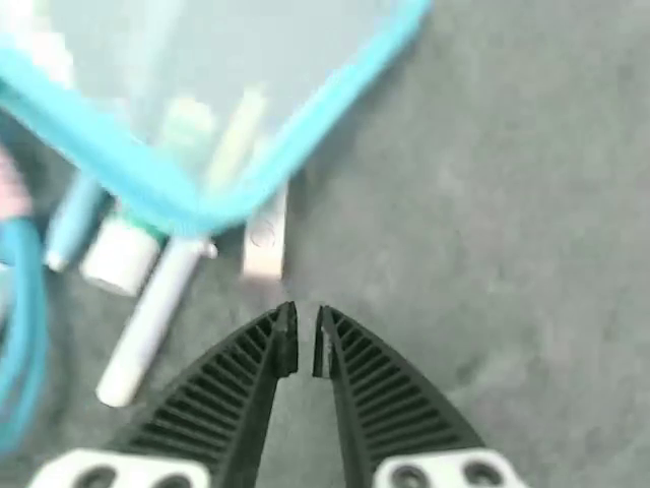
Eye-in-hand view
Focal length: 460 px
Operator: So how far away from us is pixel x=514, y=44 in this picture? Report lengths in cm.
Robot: Its depth is about 28.7 cm.
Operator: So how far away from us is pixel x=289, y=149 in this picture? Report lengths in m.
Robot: Looks like 0.180 m.
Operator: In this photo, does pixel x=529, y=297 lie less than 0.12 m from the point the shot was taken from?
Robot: no
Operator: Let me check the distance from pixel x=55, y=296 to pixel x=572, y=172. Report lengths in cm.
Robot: My estimate is 26.7 cm.
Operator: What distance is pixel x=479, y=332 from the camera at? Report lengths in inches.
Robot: It's 8.5 in away.
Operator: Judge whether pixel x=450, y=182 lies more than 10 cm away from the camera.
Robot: yes
